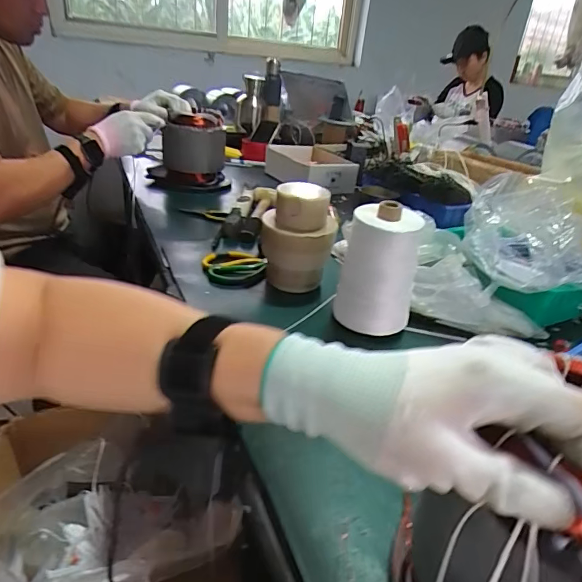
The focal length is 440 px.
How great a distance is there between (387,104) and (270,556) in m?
2.04

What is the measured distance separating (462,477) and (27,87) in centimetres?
125.2

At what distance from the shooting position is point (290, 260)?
651mm

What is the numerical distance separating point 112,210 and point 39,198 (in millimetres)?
437

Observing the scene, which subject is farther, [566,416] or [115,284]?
[115,284]

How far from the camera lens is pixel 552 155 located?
0.86 m

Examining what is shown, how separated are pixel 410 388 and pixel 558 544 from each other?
0.312 ft

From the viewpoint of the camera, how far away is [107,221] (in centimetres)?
128.8

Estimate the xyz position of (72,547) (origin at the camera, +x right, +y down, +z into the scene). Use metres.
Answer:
(-0.380, 0.447, 0.768)

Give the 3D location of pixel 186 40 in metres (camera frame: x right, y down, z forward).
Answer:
(-0.594, -1.421, 2.496)

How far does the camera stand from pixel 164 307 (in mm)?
292

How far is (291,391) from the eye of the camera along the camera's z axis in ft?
0.75

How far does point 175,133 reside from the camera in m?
1.12

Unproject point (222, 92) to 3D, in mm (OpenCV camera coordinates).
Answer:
(-267, -775, 1718)

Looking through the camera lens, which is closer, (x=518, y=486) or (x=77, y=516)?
(x=518, y=486)

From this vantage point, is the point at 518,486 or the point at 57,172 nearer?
the point at 518,486

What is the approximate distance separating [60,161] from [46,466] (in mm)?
563

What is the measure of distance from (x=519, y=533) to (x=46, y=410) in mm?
864

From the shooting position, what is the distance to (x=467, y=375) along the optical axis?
20.5 cm

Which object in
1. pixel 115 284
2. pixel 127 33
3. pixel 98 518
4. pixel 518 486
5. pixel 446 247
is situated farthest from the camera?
pixel 127 33

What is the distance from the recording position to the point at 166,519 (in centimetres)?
85.2

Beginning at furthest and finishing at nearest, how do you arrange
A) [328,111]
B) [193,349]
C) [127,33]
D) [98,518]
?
[127,33], [328,111], [98,518], [193,349]

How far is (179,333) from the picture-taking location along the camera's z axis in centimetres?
27.1
